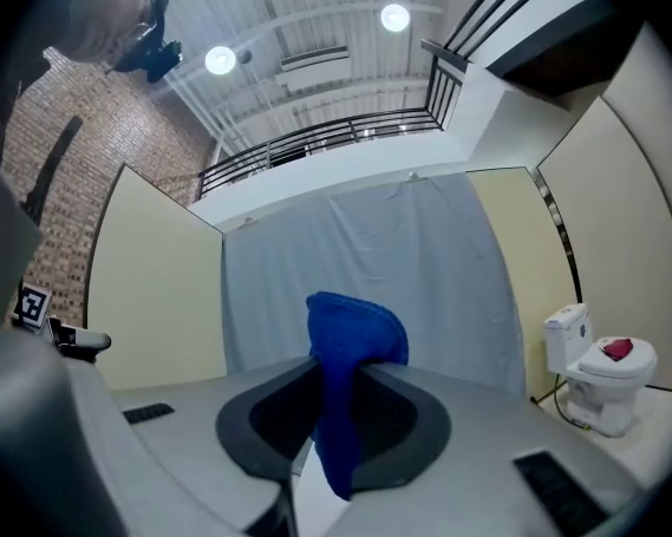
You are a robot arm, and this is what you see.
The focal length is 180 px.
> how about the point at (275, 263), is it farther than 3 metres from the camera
no
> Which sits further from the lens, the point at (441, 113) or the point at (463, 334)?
point at (441, 113)
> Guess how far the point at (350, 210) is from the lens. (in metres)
1.12
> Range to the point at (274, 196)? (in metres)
2.05
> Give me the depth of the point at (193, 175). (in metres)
2.60
